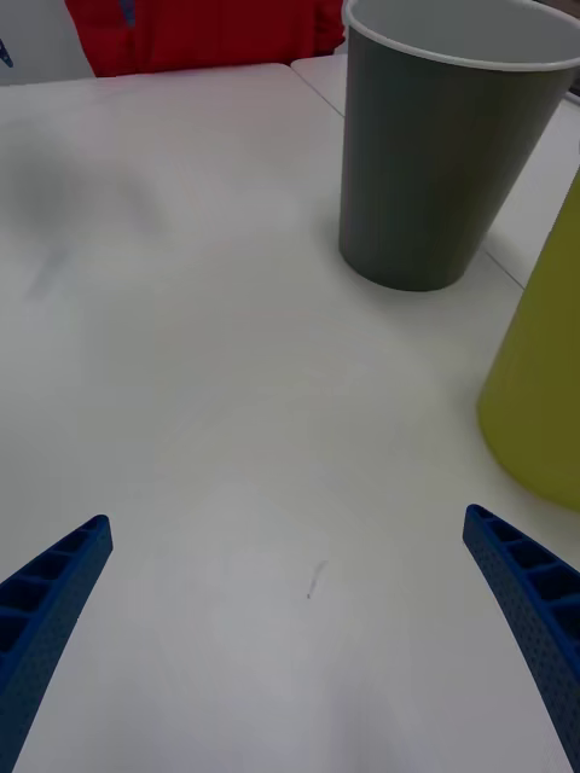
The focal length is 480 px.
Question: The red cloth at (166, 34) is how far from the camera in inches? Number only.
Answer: 31.5

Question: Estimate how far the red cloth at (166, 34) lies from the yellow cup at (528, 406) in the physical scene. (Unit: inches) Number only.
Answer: 33.8

